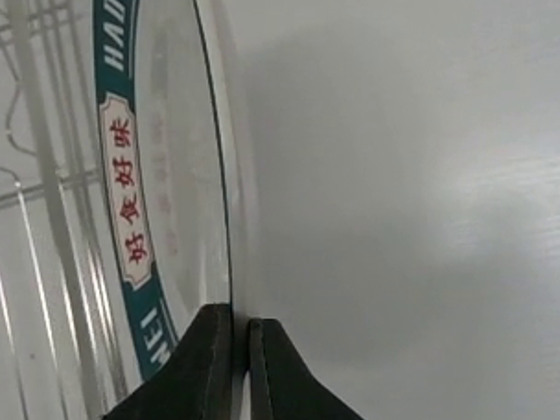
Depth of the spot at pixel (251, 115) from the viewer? around 43.8 cm
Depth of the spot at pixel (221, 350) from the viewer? around 12.3 cm
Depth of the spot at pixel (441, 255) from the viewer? around 40.4 cm
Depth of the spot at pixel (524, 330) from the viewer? around 39.1 cm
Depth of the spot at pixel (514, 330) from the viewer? around 39.3 cm
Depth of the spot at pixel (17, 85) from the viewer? around 48.5 cm
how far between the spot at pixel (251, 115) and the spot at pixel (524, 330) around 19.7 cm
